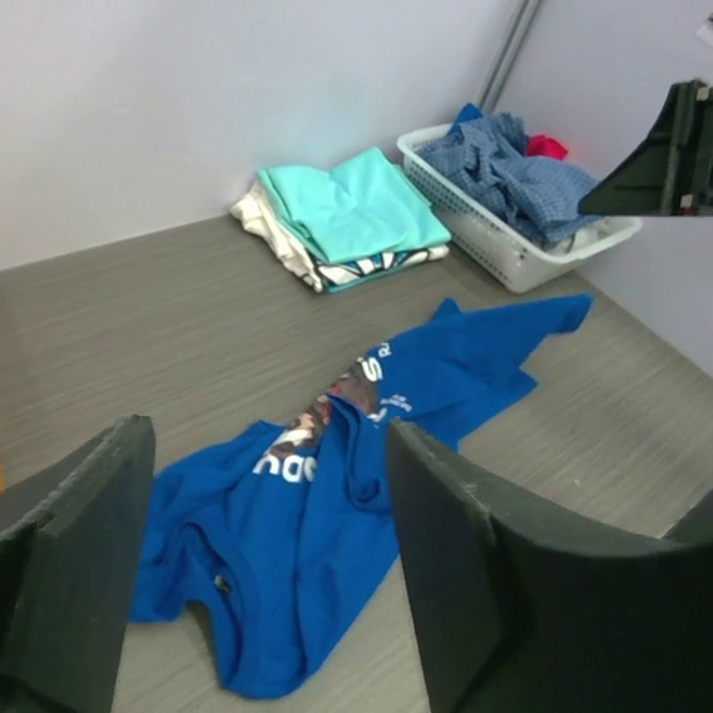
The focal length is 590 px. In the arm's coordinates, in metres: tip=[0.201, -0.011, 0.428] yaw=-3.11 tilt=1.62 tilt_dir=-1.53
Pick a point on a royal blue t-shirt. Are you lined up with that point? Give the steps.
Royal blue t-shirt: pixel (269, 531)
Going straight down, the gripper lands: below the image
Offset right in the image ≈ 0.050 m
Offset up in the image ≈ 0.161 m
Image right, in the arm's axes = (cos(yaw), sin(yaw)) = (cos(-3.11), sin(-3.11)) = (-1.000, -0.032)
Image up, in the arm's axes = (-sin(yaw), cos(yaw)) = (0.032, -1.000)
Move = offset right * image right + offset up * image up = 0.050 * (-1.000, -0.032) + 0.161 * (0.032, -1.000) = (-0.045, -0.163) m
Target = tip + move = (0.201, -0.011) + (-0.045, -0.163) = (0.156, -0.174) m
Length of the move = sqrt((-0.045)^2 + (-0.163)^2) = 0.169 m
Lined up (within 0.02 m)? 0.169 >= 0.02, so no
